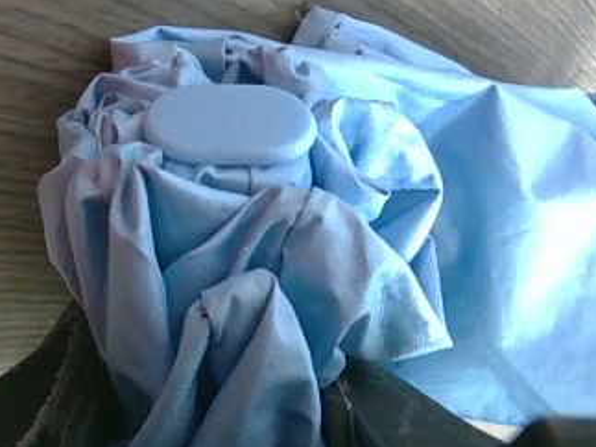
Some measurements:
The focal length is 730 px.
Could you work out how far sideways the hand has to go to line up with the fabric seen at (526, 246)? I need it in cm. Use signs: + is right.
5.9
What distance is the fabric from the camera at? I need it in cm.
13.3
